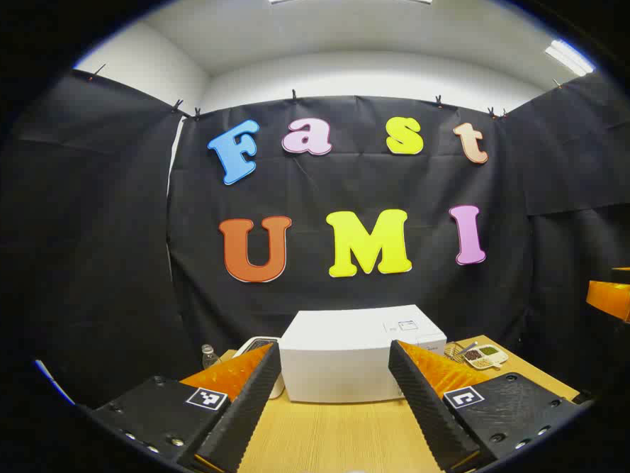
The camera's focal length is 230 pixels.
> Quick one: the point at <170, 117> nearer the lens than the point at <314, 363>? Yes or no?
No.
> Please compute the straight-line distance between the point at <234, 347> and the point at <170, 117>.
Roughly 1246 millimetres.
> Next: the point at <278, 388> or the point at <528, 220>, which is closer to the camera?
The point at <278, 388>.
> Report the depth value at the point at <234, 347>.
Roughly 832 millimetres.
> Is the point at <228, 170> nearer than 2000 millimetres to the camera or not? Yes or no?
Yes.
